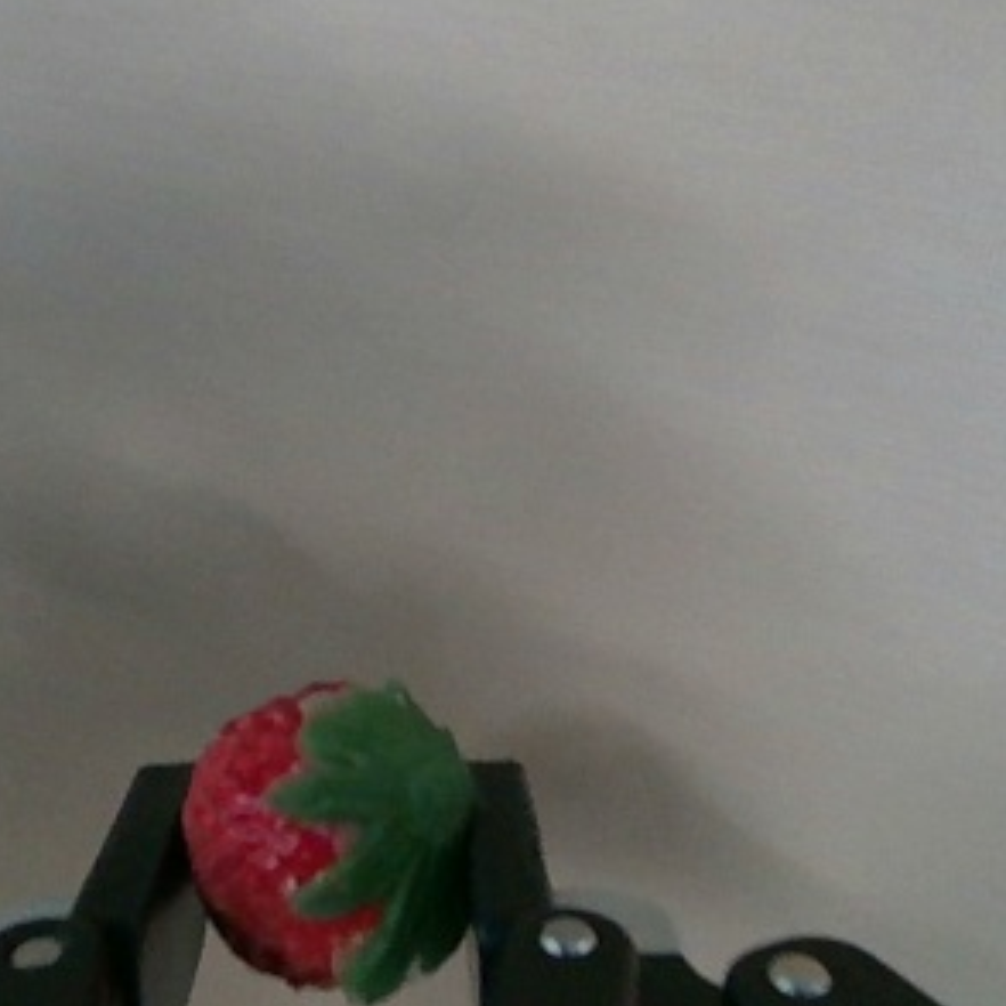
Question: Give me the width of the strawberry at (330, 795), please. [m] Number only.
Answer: 0.030

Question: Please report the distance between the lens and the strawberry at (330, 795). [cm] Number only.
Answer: 13.8

